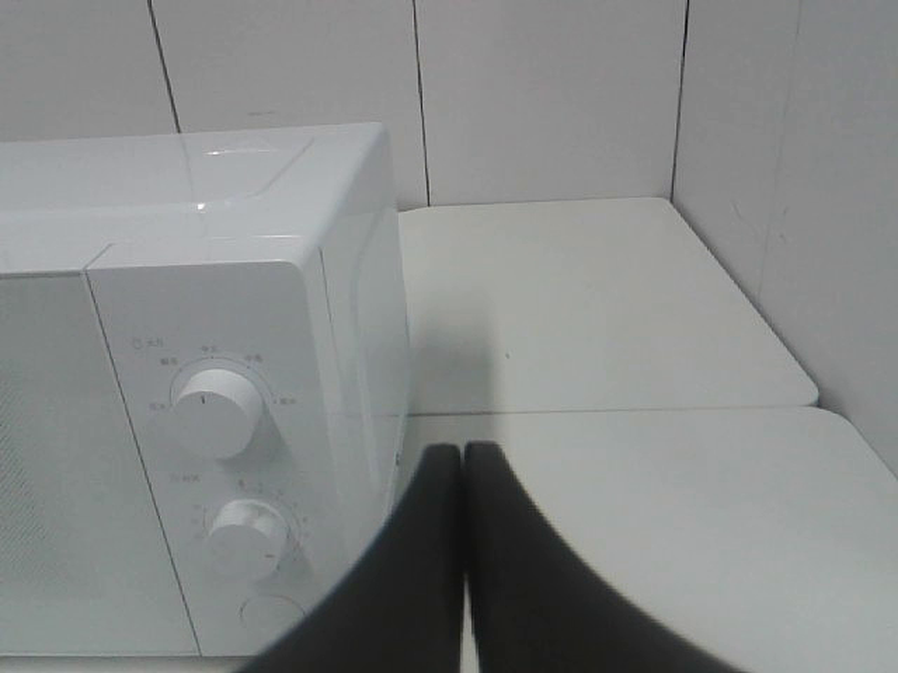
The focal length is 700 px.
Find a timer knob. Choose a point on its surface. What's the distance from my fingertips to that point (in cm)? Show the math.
Where the fingertips would meet: pixel (450, 493), depth ≈ 12.0 cm
Timer knob: pixel (219, 405), depth ≈ 29.7 cm
Ahead = object depth − fingertip depth = 29.7 − 12.0 = 17.7 cm
Right of the fingertips ≈ -9.7 cm
Down from the fingertips ≈ 0.9 cm
Total distance = √(ahead² + right² + down²) = √(17.7² + (-9.7)² + 0.9²) = 20.2 cm
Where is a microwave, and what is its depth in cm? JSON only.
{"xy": [204, 332], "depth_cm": 29.8}
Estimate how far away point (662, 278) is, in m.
0.832
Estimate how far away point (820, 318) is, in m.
0.621
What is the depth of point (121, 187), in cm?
39.5
